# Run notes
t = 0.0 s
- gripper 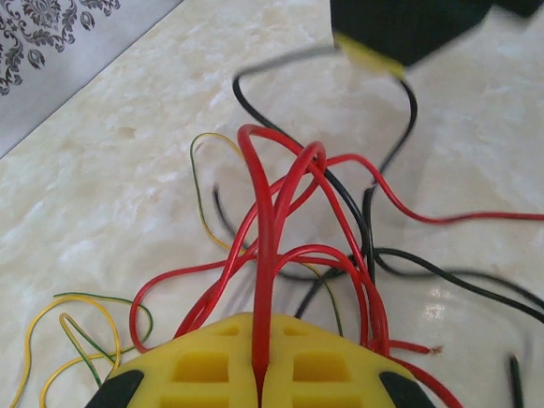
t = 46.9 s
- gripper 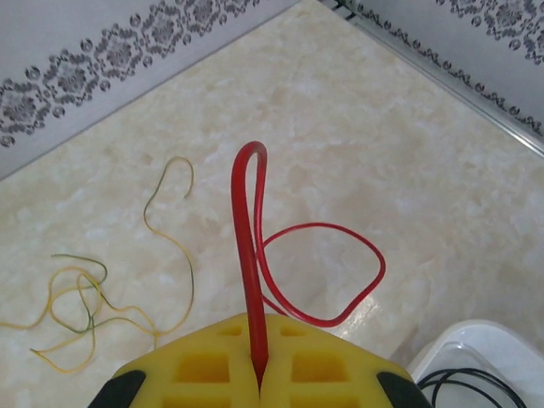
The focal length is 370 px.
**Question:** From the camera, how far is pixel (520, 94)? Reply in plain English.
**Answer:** Around 53 centimetres.

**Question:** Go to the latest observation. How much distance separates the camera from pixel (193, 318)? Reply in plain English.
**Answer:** Its depth is about 35 centimetres.

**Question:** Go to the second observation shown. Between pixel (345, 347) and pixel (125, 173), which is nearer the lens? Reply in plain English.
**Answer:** Pretty sure it's pixel (345, 347).

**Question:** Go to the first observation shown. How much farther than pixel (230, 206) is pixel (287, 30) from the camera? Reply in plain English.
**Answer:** 11 centimetres more distance.

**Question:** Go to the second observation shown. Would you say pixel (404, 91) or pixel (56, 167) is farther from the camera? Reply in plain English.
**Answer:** Pixel (404, 91) lies farther out.

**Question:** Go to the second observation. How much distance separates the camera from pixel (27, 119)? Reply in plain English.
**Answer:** Estimated at 37 centimetres.

